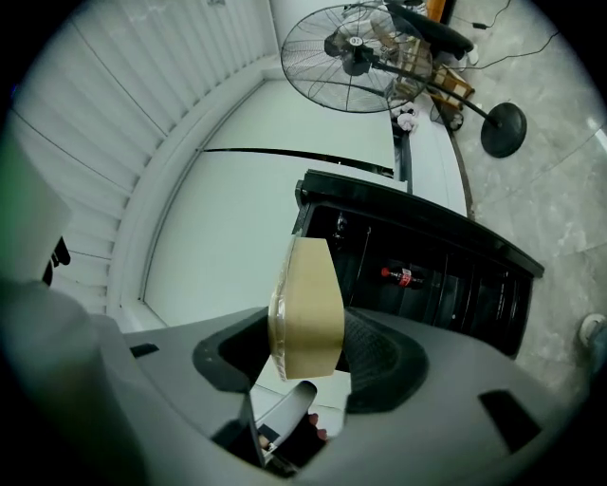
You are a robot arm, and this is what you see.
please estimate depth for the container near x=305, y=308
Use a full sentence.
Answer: In camera coordinates, the container near x=305, y=308 has a depth of 85 millimeters.
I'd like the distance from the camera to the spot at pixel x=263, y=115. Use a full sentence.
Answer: The distance between the lens and the spot at pixel x=263, y=115 is 1288 millimeters.
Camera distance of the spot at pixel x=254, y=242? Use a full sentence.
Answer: From the viewpoint of this photo, the spot at pixel x=254, y=242 is 940 millimeters away.
